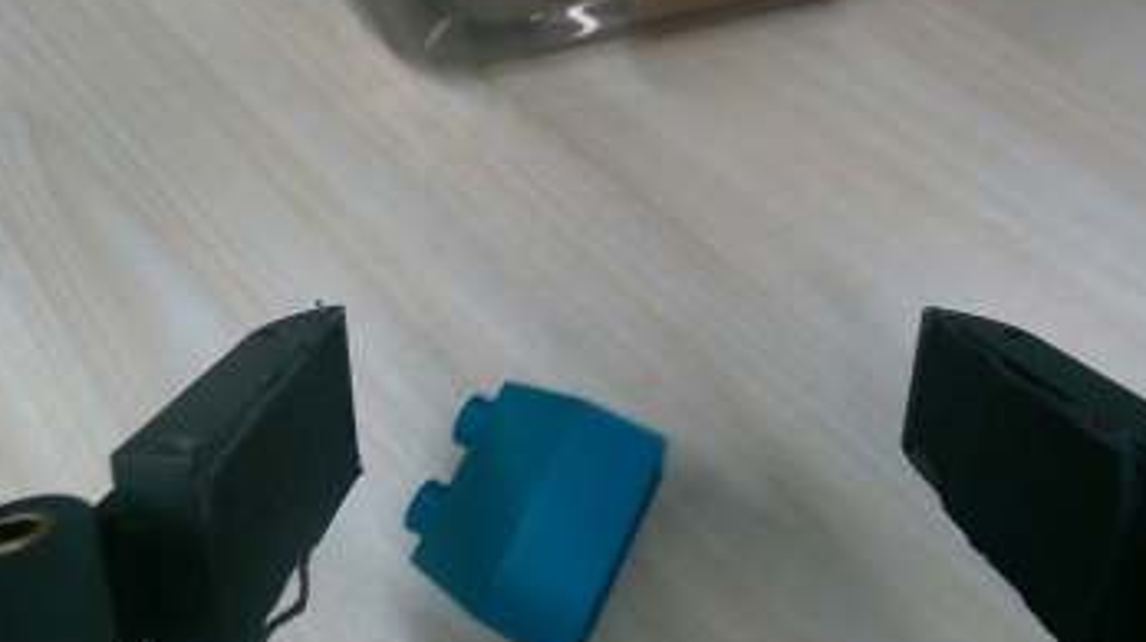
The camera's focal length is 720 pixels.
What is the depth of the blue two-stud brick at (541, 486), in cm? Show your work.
True span ~ 3.1 cm
Edge pixels: (475, 618), (583, 403)
Apparent span = sqrt((583 - 475)**2 + (618 - 403)**2) = 241 px
Depth = focal length * true span / apparent span = 720 * 3.1 / 241 = 9.3 cm
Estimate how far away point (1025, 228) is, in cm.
13.4
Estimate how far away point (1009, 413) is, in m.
0.076
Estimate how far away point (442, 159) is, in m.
0.153
